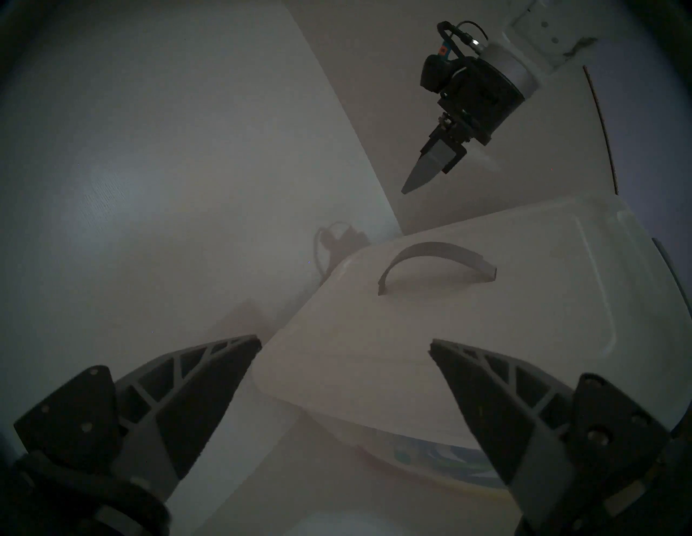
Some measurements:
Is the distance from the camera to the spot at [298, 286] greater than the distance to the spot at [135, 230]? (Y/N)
Y

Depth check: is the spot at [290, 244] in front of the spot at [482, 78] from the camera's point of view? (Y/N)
N

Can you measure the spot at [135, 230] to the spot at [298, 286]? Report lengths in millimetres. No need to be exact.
It's about 304 millimetres.

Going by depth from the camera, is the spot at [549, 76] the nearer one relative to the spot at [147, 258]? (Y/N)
Y

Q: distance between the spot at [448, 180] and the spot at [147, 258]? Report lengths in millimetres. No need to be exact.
It's about 635 millimetres.

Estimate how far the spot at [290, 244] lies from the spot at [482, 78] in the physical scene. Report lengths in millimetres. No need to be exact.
approx 418 millimetres

